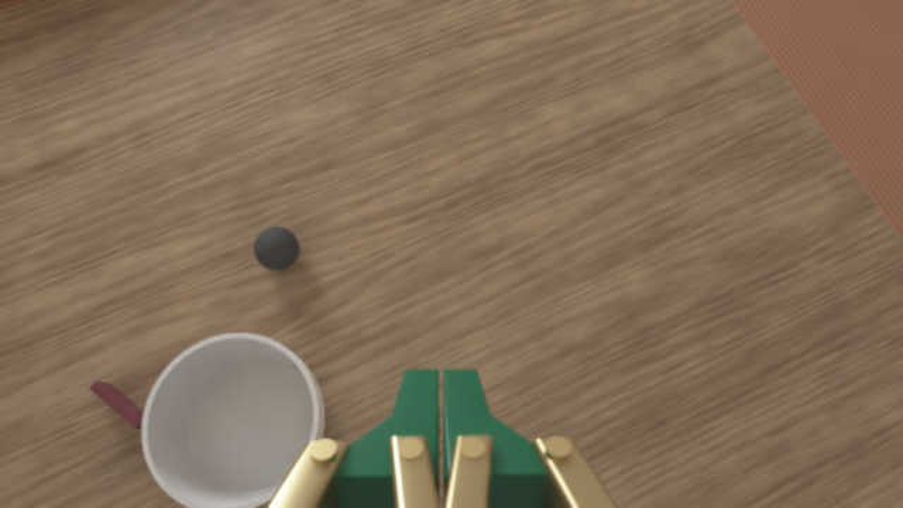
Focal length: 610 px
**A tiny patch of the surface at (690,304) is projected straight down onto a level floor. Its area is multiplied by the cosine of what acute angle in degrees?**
0 deg

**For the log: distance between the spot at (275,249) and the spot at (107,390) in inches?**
7.0 inches

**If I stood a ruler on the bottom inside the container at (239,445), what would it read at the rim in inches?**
2.4 inches

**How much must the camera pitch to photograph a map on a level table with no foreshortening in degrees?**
17 deg

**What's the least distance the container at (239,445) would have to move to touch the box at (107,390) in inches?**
0.7 inches

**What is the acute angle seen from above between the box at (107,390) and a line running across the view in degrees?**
37 deg

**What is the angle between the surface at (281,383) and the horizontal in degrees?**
0 deg

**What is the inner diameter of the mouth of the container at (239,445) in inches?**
4.9 inches

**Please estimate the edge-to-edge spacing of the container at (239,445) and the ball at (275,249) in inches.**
2.6 inches

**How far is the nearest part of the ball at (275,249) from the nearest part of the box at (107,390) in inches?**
6.2 inches

